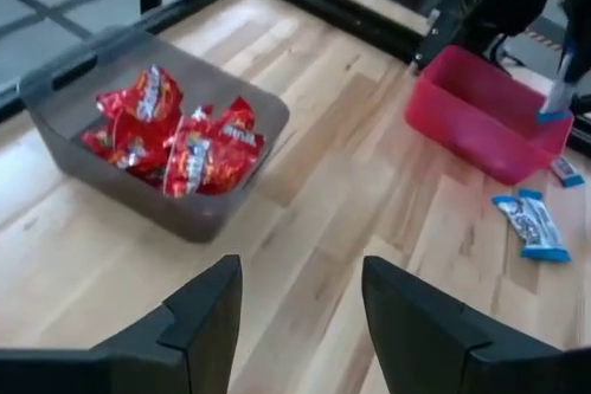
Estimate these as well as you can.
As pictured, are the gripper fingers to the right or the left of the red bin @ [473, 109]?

left

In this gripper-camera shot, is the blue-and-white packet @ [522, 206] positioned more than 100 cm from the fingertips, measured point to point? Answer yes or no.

No

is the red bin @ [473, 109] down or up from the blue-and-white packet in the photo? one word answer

up

